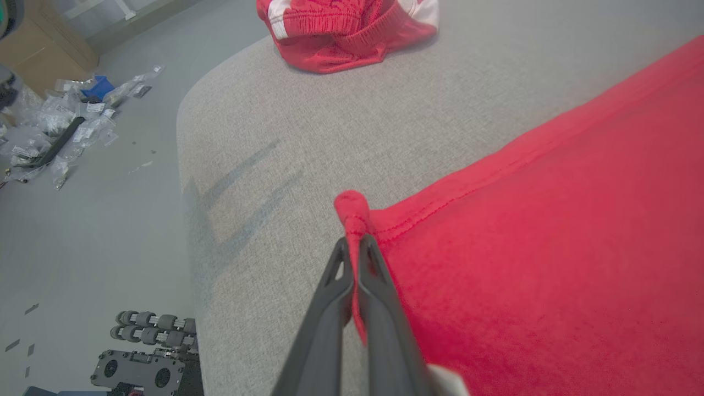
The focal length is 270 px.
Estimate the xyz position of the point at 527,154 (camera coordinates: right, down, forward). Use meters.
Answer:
(0.095, -0.034, 0.145)

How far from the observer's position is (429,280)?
0.127 metres

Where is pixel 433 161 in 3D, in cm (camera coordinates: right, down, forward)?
(5.1, -3.5, 16.7)

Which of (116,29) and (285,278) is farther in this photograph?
(116,29)

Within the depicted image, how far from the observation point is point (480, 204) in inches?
5.42

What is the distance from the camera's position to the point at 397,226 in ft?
0.471

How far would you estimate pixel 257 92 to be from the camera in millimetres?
280

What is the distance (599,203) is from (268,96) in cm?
27.1

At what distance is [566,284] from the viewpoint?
4.52 inches

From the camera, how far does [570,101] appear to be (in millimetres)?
165

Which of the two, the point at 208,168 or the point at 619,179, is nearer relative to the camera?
the point at 619,179

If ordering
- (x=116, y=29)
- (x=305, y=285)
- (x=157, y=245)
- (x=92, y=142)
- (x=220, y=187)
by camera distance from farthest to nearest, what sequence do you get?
(x=116, y=29) → (x=92, y=142) → (x=157, y=245) → (x=220, y=187) → (x=305, y=285)

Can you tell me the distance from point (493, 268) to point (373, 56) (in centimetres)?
21.0

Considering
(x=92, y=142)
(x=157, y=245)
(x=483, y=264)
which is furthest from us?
(x=92, y=142)

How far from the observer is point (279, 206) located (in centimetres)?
19.1

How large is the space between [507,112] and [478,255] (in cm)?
10.5

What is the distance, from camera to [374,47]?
234 mm

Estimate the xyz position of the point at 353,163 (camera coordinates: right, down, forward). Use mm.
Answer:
(1, -38, 187)

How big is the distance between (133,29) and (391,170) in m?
1.889

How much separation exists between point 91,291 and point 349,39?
804 millimetres

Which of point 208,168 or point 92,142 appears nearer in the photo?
point 208,168

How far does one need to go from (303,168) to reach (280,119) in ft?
0.237

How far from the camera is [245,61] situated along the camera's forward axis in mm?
336
